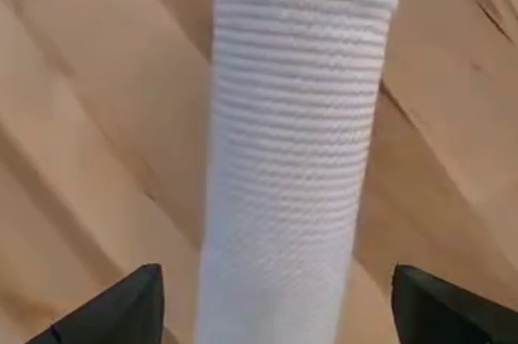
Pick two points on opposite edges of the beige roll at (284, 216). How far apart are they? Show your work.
Real span ≈ 5.0 cm
Endpoints: (206, 209), (355, 224)
Span in the image = sqrt((355 - 206)^2 + (224 - 209)^2) = 150 px
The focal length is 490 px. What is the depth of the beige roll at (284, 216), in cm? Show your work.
Distance from the camera = focal length * real span / span in the image = 490 * 5.0 / 150 = 16.3 cm
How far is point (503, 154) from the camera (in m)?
0.160
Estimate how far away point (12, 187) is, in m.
0.212
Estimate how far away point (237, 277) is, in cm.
16.2
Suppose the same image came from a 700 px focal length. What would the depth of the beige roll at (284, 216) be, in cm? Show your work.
Distance from the camera = focal length * real span / span in the image = 700 * 5.0 / 150 = 23.3 cm
